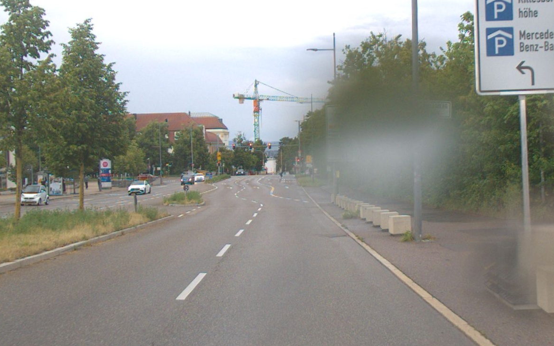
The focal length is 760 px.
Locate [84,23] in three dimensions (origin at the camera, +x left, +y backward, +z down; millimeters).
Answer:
(7352, -29523, -5448)

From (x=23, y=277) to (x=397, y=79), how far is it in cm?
3924

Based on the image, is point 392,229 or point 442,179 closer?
point 392,229

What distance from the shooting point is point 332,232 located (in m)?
23.6

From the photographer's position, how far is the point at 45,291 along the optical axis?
35.6 ft

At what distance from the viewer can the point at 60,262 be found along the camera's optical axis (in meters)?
14.7

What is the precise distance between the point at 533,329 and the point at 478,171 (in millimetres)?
21453

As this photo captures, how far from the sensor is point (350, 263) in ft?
48.1

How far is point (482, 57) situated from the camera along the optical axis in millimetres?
9674

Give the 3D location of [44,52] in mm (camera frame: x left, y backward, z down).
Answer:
(6764, -22465, -3336)

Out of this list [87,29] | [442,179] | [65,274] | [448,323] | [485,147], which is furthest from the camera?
[442,179]

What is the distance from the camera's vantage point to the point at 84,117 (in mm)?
28593

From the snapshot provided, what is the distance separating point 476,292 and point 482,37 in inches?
129

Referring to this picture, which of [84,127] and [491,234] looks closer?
[491,234]

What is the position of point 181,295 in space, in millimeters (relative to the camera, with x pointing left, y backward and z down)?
(1315, -10548, 1616)

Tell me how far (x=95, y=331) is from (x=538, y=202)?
1863 centimetres

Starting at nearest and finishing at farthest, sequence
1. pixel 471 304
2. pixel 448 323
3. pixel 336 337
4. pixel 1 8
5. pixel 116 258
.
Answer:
pixel 336 337, pixel 448 323, pixel 471 304, pixel 116 258, pixel 1 8

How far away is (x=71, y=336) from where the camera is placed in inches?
308

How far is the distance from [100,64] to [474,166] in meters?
14.6

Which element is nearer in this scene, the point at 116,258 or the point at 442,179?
the point at 116,258

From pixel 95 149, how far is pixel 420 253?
17032 millimetres

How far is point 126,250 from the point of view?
56.9 ft

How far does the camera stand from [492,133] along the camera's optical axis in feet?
81.8
